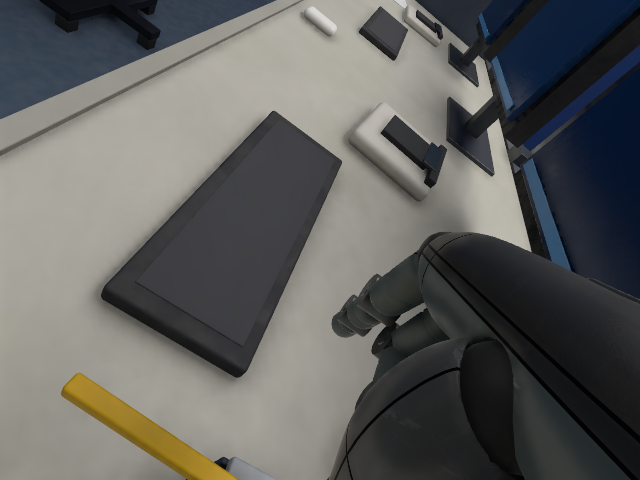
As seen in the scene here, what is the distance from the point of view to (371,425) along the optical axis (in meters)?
0.090

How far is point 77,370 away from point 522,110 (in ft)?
3.386

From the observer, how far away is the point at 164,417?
0.331 m

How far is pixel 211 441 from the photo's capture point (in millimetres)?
340

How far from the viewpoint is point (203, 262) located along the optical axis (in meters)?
0.413

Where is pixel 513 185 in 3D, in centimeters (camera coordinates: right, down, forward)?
(60.7, -17.1, 124.3)

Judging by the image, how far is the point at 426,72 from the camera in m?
1.476

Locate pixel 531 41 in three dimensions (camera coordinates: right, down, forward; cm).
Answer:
(61.7, -57.9, 115.6)

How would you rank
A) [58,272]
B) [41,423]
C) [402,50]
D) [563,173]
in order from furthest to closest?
[402,50]
[563,173]
[58,272]
[41,423]

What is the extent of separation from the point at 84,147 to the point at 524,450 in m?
0.502

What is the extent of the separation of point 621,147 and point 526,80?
530 mm

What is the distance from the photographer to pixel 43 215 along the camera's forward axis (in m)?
0.375

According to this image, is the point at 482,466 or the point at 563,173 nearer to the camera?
the point at 482,466

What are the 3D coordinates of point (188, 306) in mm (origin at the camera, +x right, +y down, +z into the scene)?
(-124, 63, 375)

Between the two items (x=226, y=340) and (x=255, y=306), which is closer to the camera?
(x=226, y=340)

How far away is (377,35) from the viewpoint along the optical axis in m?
1.311

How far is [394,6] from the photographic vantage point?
1874 millimetres

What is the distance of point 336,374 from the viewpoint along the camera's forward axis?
452mm

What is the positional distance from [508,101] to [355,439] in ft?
3.660

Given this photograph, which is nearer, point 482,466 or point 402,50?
point 482,466

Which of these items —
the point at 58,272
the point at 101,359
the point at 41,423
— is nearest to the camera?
the point at 41,423

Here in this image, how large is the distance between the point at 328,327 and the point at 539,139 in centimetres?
442.1

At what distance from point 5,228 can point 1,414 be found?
0.161 meters
